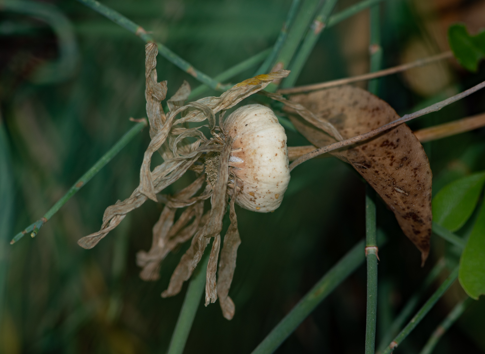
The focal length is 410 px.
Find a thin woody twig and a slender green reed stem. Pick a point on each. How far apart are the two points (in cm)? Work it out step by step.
Thin woody twig: at (367, 75), depth ≈ 9.2 cm
Slender green reed stem: at (372, 206), depth ≈ 8.0 cm
Offset across the image ≈ 2.9 cm
Depth offset = 9.2 − 8.0 = 1.2 cm
Distance = √(offset across the image² + depth offset²) = √(2.9² + 1.2²) = 3.1 cm
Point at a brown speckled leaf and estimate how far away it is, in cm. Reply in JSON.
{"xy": [376, 154], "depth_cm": 7.6}
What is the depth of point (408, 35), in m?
0.128
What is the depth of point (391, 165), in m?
0.075
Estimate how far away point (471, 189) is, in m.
0.093
